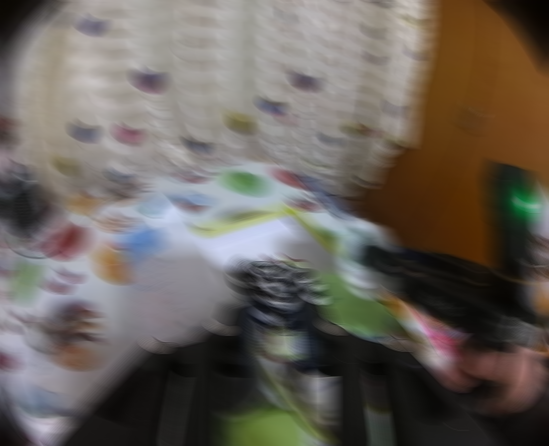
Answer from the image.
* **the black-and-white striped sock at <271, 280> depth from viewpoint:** 0.117m
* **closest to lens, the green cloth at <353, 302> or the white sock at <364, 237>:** the white sock
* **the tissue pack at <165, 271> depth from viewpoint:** 0.161m
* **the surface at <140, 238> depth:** 0.188m
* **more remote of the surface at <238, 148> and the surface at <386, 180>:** the surface at <386, 180>
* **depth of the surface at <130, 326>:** 0.178m
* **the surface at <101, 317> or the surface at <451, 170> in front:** the surface at <101, 317>
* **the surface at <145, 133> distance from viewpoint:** 0.422m
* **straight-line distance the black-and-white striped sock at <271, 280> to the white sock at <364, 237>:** 0.098m
